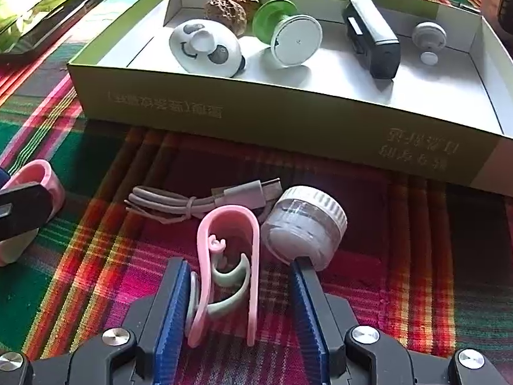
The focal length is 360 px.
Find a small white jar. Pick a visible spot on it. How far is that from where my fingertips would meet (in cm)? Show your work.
Where the fingertips would meet: pixel (238, 276), depth ≈ 12.9 cm
Small white jar: pixel (306, 227), depth ≈ 11.5 cm
Forward = object depth - fingertip depth = 11.5 - 12.9 = -1.4 cm
Right of the fingertips ≈ 2.2 cm
Down from the fingertips ≈ -2.0 cm
Distance = √(forward² + right² + down²) = √((-1.4)² + 2.2² + (-2.0)²) = 3.3 cm
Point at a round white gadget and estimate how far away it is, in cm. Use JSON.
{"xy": [206, 49], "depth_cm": 19.1}
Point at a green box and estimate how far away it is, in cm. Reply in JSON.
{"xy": [297, 131], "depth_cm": 15.4}
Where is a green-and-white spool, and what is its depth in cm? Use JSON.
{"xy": [288, 28], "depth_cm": 18.8}
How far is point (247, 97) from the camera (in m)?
0.15
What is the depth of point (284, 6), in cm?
20.5
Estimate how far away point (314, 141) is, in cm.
15.6
